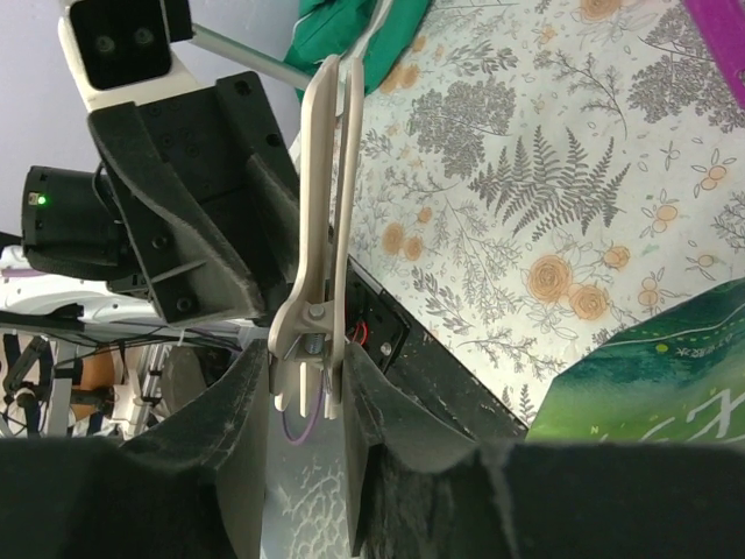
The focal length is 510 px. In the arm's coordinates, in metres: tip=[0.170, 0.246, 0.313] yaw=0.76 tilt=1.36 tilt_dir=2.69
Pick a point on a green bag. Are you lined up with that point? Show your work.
Green bag: at (687, 379)
Spot straight below the gripper: (621, 376)
Gap right in the image ≈ 0.025 m
Gap up in the image ≈ -0.003 m
Image right, in the arm's axes = (cos(yaw), sin(yaw)) = (cos(0.76), sin(0.76)) = (0.725, 0.689)
Image up, in the arm's axes = (-sin(yaw), cos(yaw)) = (-0.689, 0.725)
Move = gap right × image right + gap up × image up = 0.025 × (0.725, 0.689) + (-0.003) × (-0.689, 0.725) = (0.020, 0.015) m
Goal = tip + move = (0.170, 0.246) + (0.020, 0.015) = (0.190, 0.261) m
Distance to move = √(0.020² + 0.015²) = 0.025 m
Lined up (within 0.02 m)? 0.025 ≥ 0.02, so no
